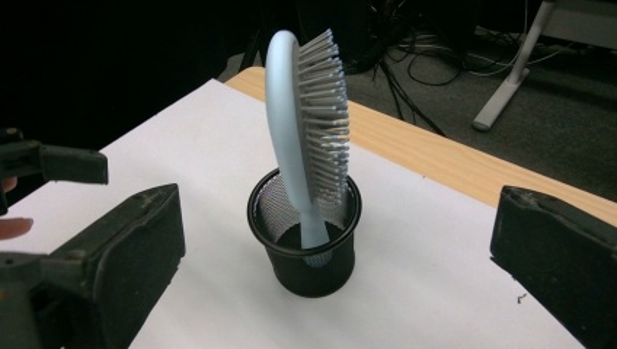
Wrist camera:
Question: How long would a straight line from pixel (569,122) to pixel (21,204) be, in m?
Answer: 1.709 m

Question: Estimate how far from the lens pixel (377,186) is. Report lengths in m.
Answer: 0.373 m

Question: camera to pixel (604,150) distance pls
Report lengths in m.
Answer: 1.182 m

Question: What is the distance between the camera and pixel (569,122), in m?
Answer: 1.286 m

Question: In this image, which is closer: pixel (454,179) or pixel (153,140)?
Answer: pixel (454,179)

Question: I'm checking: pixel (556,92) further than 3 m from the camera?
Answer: no

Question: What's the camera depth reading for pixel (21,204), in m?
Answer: 0.407 m

